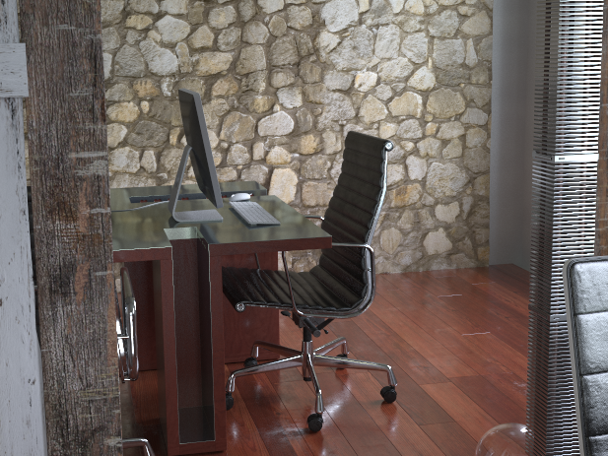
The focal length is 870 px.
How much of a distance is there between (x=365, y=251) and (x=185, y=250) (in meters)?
0.65

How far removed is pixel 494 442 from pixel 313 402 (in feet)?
3.44

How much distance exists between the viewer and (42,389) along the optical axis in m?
2.04

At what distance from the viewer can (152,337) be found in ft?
12.3

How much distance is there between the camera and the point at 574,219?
221 cm

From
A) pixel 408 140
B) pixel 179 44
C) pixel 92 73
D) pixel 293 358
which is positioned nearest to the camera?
pixel 92 73

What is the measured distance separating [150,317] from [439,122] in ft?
7.67

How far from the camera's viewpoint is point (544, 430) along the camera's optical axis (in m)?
2.29

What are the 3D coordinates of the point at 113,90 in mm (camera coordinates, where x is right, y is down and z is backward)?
(-1048, -761, -4717)

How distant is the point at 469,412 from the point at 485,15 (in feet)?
8.82

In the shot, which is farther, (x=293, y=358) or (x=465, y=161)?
(x=465, y=161)

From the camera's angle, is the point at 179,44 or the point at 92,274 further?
the point at 179,44

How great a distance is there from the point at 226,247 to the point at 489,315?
206 cm

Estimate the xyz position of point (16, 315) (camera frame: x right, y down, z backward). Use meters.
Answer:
(-0.67, 0.20, -1.99)

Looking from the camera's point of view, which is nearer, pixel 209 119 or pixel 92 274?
pixel 92 274

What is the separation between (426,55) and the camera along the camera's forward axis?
5.14m

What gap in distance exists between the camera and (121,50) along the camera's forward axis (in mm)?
4692

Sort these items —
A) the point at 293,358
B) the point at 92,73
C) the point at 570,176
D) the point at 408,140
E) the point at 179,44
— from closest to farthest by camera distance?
the point at 92,73
the point at 570,176
the point at 293,358
the point at 179,44
the point at 408,140

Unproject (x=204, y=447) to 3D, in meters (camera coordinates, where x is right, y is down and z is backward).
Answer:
(-0.34, 0.75, -3.00)

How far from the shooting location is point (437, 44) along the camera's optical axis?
5144mm

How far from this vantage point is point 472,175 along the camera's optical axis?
537cm

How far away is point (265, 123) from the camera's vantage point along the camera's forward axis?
4971 millimetres

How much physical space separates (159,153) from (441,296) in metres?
1.75
